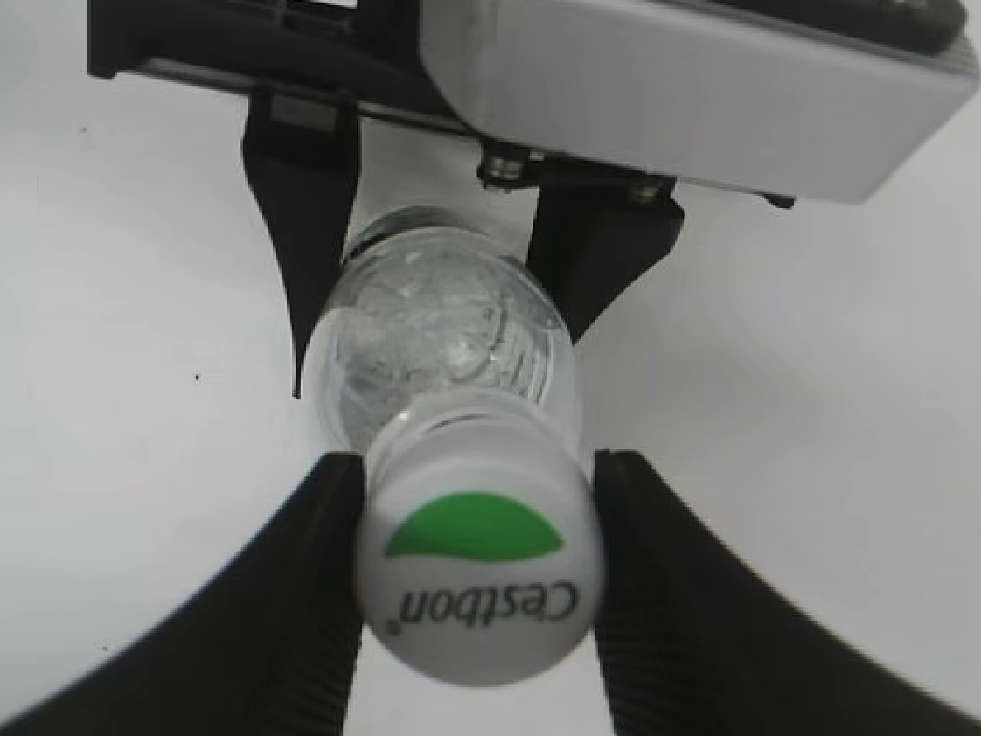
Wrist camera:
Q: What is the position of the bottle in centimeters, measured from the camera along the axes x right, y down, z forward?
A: (0.3, 2.9, 10.1)
